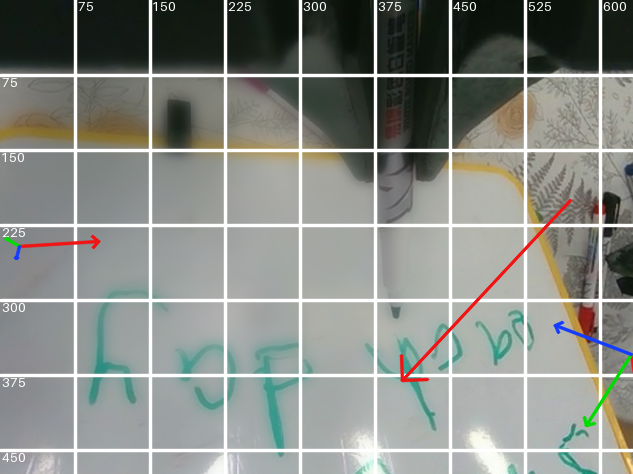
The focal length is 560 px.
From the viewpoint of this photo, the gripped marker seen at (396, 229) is 6.2 inches away.
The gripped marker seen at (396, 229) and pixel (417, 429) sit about 6.8 inches from each other.
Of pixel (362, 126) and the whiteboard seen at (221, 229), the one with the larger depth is the whiteboard seen at (221, 229).
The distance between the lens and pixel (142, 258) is 11.8 inches.
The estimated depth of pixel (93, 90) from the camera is 13.4 inches.
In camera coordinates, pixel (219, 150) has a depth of 13.7 inches.
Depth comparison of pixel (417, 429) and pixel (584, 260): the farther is pixel (584, 260).
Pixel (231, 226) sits 12.7 inches from the camera.
